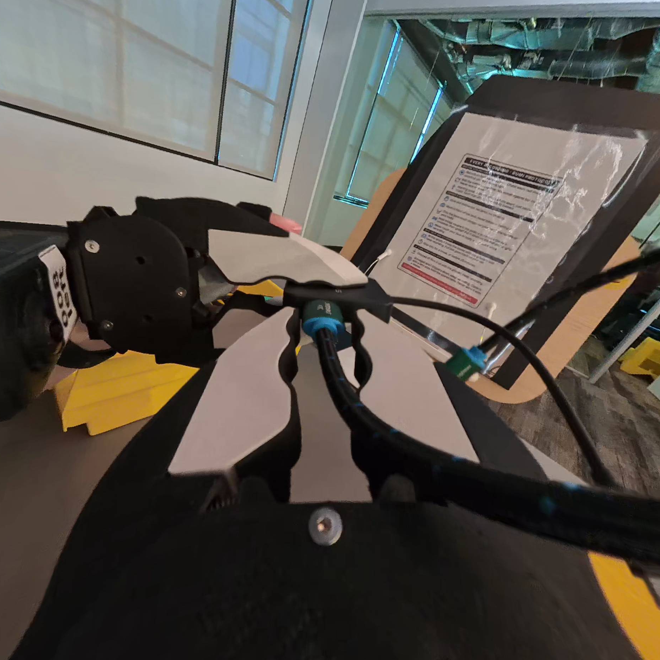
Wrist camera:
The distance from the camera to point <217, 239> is fifteen centimetres.
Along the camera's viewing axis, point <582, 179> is thirty-two centimetres out.
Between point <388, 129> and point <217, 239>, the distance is five hundred twenty-three centimetres.
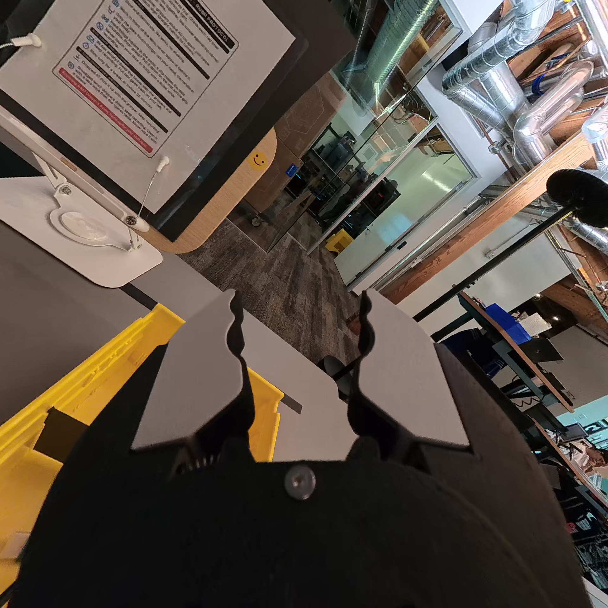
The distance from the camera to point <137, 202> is thirty-three centimetres.
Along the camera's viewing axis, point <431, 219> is three hundred seventy-seven centimetres out.
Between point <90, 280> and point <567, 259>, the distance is six hundred twenty-one centimetres.
